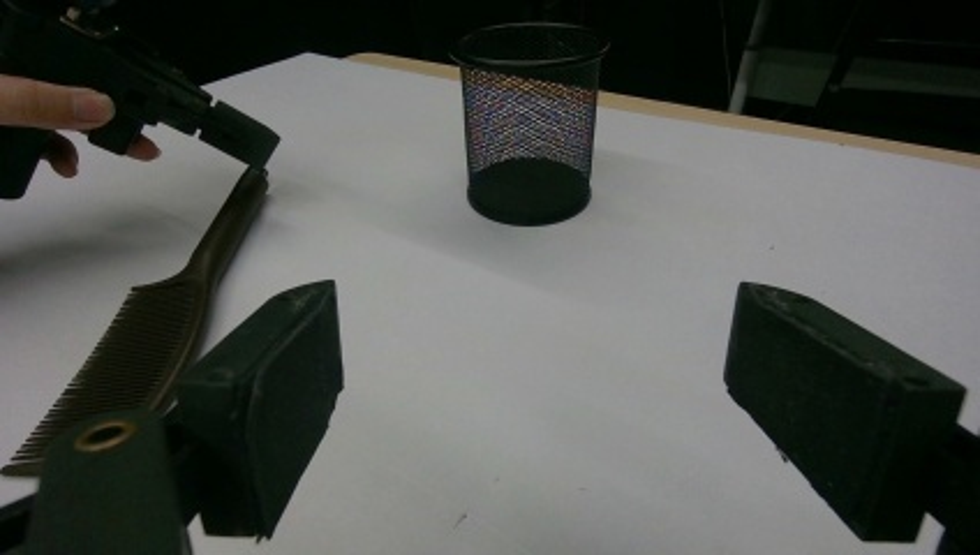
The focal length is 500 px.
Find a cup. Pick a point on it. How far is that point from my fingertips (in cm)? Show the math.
Where the fingertips would meet: pixel (528, 305), depth ≈ 11.2 cm
Cup: pixel (528, 63), depth ≈ 24.6 cm
Forward = object depth - fingertip depth = 24.6 - 11.2 = 13.4 cm
Right of the fingertips ≈ 1.1 cm
Down from the fingertips ≈ -11.1 cm
Distance = √(forward² + right² + down²) = √(13.4² + 1.1² + (-11.1)²) = 17.4 cm
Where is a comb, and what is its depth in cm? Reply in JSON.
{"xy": [144, 352], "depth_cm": 22.8}
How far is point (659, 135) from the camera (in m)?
0.408
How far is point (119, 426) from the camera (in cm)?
6.2
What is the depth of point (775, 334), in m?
0.081
